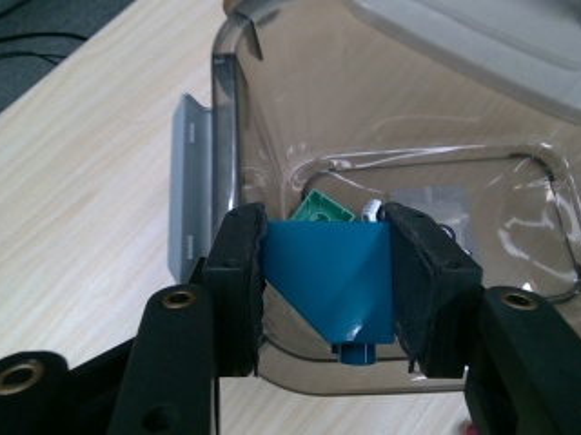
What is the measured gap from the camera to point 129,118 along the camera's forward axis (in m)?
0.308

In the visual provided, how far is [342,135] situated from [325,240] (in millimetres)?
197

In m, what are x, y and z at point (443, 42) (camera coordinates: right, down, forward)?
(0.119, -0.136, 0.304)

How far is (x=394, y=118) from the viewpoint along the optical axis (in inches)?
11.54

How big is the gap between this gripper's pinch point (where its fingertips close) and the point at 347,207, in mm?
161

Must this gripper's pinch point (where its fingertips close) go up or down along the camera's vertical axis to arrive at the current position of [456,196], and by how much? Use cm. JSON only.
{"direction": "up", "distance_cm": 2.2}

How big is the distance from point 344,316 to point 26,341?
0.250 metres

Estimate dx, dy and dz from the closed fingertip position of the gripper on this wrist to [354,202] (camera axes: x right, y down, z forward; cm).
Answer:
(3.5, -1.8, 15.9)

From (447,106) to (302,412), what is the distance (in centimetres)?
23.6

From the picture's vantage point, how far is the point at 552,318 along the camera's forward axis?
2.59 inches

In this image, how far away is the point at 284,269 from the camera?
0.347 feet

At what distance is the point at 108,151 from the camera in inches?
11.80

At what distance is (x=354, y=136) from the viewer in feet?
0.951

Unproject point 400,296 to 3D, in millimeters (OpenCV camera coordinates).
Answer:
(26, 19, 94)

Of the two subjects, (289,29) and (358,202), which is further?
(358,202)

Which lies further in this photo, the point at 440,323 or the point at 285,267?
the point at 285,267

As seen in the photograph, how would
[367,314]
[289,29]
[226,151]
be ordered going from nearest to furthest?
[367,314] → [226,151] → [289,29]

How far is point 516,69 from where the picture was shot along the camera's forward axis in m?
0.292

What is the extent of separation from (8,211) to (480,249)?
1.098ft

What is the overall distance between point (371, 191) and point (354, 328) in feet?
0.608

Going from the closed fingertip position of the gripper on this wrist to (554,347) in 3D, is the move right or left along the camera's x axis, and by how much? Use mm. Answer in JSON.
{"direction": "right", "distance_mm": 31}

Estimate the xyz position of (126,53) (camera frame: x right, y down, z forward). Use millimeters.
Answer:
(-138, -138, 330)

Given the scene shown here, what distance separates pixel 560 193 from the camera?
266 millimetres

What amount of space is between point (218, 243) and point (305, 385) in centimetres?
5.5

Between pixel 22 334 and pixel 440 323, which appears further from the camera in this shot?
pixel 22 334

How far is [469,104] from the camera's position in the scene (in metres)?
0.293

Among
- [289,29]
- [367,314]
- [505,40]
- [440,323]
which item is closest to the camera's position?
[440,323]
